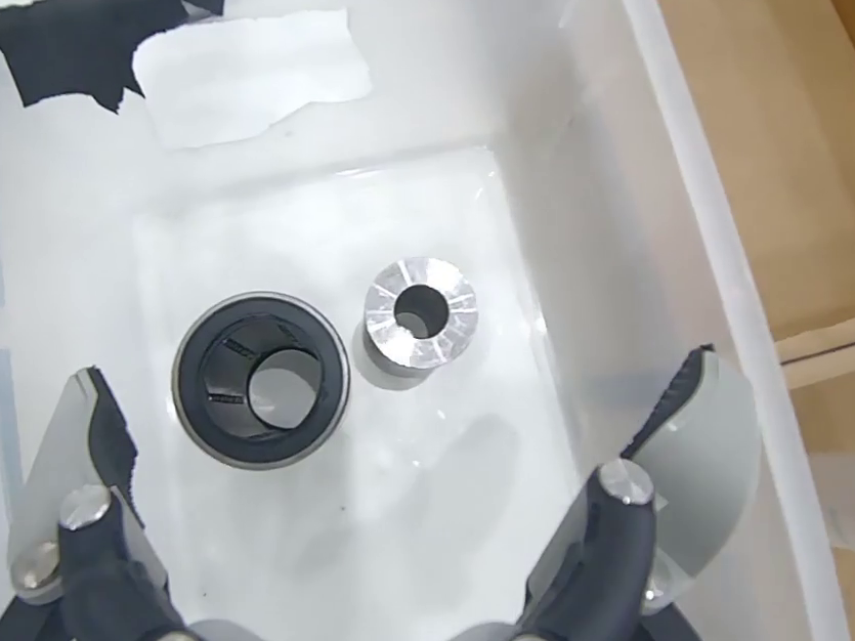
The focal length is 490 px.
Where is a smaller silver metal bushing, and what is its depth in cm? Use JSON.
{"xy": [419, 317], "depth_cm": 17.4}
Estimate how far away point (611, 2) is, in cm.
13.6
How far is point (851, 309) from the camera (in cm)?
21.6
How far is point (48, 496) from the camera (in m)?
0.089
